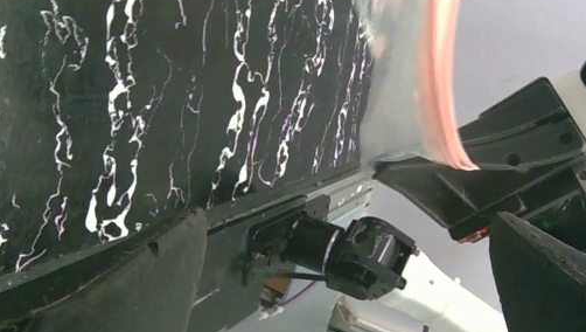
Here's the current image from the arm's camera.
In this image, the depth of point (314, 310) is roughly 82.1 cm.
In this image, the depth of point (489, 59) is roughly 75.9 cm.
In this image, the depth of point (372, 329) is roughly 90.9 cm.
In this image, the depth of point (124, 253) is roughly 11.0 cm.
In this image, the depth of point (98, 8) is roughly 30.9 cm.
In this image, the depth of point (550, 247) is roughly 10.3 cm.
